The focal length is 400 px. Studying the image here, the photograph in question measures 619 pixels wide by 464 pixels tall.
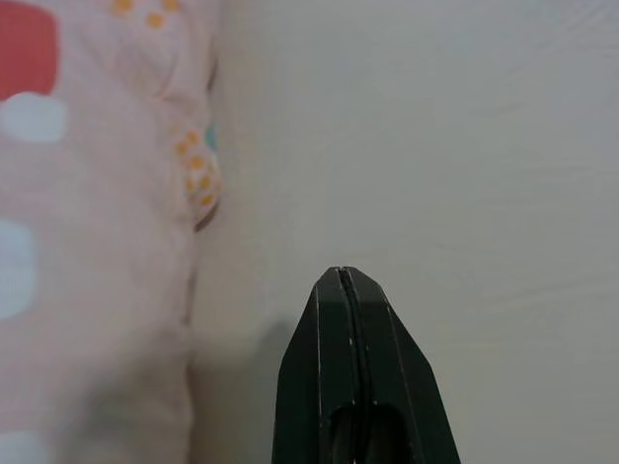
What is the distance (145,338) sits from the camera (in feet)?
0.466

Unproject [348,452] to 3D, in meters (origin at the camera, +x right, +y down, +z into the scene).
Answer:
(0.007, 0.039, 0.071)

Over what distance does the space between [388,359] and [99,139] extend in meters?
0.141

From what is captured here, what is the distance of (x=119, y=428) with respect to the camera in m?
0.126

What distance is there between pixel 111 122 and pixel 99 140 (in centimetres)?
1.2

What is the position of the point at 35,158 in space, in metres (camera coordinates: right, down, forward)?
(-0.093, -0.025, 0.136)

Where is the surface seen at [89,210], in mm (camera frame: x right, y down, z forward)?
(-77, -7, 141)

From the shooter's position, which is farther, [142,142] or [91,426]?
[142,142]

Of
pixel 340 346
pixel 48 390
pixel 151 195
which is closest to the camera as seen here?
pixel 340 346

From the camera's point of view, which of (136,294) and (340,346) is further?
(136,294)

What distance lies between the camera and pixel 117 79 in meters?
0.178

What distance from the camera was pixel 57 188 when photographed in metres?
0.135

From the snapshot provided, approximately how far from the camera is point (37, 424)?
0.356 feet

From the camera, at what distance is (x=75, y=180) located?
14.1cm

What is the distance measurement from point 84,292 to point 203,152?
10.1cm

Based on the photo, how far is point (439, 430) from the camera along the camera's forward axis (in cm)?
6.5

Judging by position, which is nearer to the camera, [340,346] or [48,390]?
[340,346]

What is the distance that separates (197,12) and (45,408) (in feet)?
0.760

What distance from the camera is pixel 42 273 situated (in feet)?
0.398

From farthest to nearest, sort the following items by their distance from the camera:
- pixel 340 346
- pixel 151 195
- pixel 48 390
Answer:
pixel 151 195, pixel 48 390, pixel 340 346

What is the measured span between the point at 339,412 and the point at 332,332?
0.015 meters

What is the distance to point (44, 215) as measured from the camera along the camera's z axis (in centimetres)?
12.8
